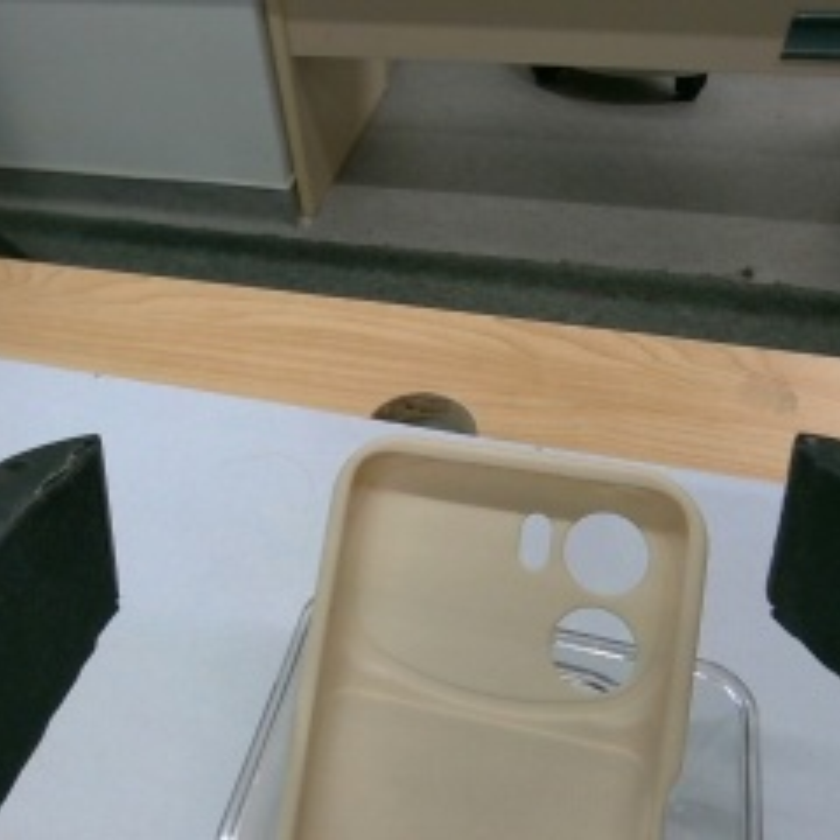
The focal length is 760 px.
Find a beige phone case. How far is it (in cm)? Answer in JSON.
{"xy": [456, 743], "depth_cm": 16.6}
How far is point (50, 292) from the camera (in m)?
0.43
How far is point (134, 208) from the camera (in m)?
1.63
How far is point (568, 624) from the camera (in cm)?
16.9
